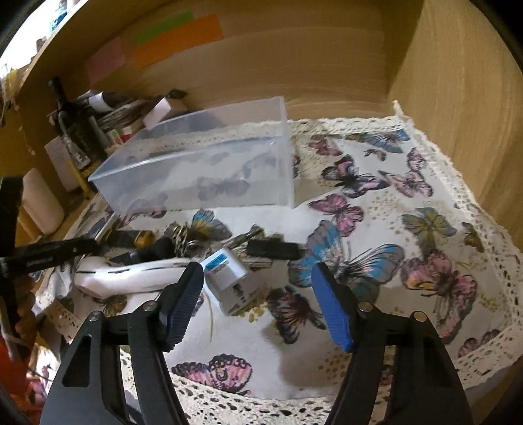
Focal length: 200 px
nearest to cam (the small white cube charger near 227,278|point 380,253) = The small white cube charger near 227,278
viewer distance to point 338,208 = 19 centimeters
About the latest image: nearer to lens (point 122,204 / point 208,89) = Point 122,204
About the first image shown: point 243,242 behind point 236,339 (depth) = 6 centimeters
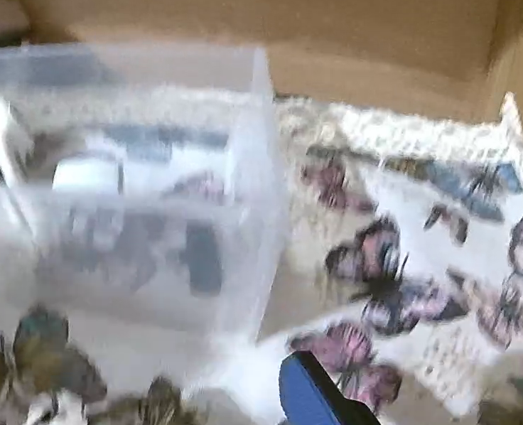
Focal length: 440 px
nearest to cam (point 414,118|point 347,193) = Point 347,193
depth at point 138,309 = 18 centimeters
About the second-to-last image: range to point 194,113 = 28 centimeters
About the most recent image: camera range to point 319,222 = 26 centimeters
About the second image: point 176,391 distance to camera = 17 centimeters
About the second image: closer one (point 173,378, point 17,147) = Point 173,378
